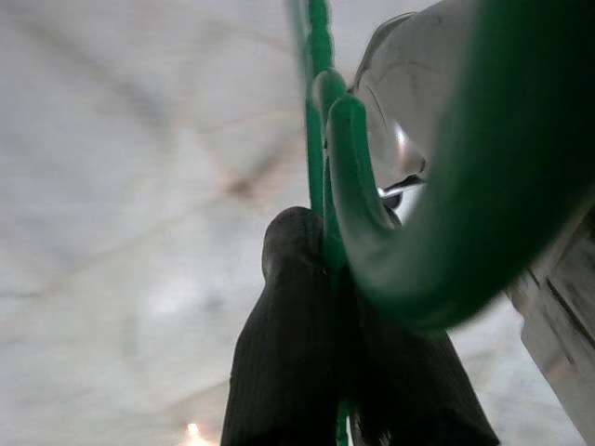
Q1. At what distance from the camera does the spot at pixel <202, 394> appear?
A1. About 78.5 centimeters from the camera.

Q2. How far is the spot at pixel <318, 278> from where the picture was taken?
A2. The depth is 7.7 centimeters.

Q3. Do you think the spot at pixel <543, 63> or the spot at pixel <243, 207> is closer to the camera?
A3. The spot at pixel <543, 63> is in front.

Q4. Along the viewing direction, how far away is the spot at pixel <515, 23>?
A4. The depth is 6.5 centimeters.

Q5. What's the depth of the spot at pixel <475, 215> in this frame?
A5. That's 6.4 centimeters.

